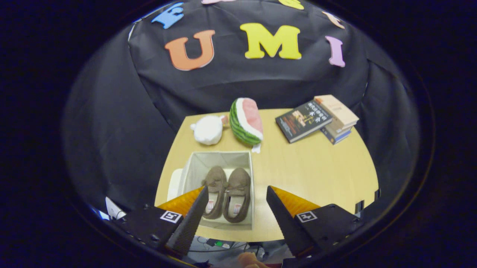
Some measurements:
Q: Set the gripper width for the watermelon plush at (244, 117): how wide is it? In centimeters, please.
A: 14.0 cm
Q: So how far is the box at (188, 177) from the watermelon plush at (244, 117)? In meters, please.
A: 0.347 m
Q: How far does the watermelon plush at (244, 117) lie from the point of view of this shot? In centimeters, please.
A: 50.7 cm
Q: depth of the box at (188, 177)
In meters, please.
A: 0.302 m
